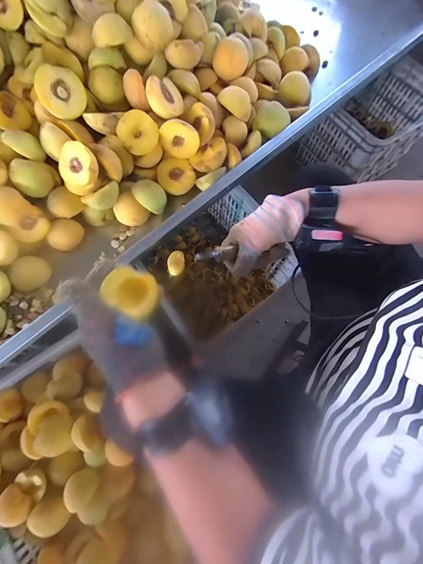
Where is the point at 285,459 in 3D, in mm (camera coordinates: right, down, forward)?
(102, 243, 332)

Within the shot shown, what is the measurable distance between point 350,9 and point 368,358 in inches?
41.00

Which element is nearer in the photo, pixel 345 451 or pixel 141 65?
pixel 345 451

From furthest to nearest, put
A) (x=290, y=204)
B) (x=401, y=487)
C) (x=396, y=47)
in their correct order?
(x=396, y=47), (x=290, y=204), (x=401, y=487)

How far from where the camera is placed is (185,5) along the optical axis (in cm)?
41.9

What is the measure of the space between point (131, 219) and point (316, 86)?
1.950ft

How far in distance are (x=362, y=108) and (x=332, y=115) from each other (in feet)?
1.067

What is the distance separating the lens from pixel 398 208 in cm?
30.3

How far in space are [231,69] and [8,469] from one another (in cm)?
92.4

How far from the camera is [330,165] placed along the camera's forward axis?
85.8cm

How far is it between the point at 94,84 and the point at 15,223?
276mm

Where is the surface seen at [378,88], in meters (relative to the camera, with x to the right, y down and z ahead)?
(0.585, -0.680, 0.849)

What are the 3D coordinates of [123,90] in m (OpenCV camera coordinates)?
(-0.160, -0.345, 0.437)

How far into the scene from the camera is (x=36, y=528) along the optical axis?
451 mm

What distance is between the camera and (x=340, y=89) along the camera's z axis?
0.499 meters

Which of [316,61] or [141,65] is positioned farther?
[316,61]

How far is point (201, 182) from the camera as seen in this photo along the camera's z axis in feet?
1.501

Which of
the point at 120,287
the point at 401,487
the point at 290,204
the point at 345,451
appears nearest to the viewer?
the point at 401,487

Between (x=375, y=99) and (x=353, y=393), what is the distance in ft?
3.613

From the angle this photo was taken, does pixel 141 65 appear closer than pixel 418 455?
No

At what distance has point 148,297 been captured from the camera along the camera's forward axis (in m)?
0.290

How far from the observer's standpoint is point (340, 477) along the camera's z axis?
0.207 metres

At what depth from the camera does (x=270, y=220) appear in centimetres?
34.4
